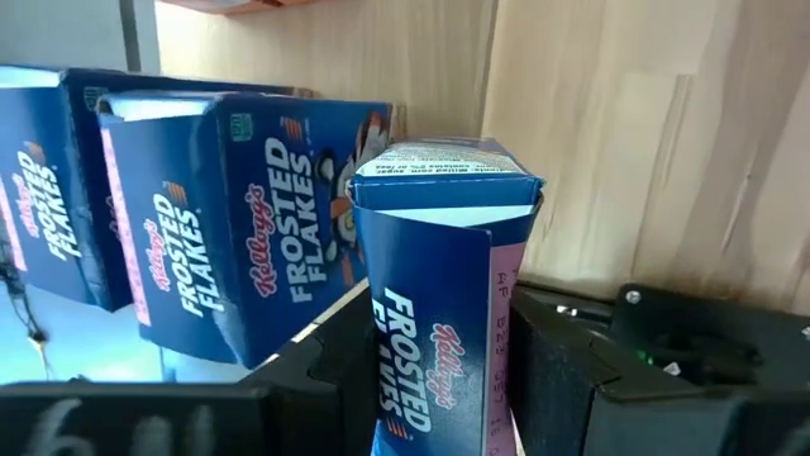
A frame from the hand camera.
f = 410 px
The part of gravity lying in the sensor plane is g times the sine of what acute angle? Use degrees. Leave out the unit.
26

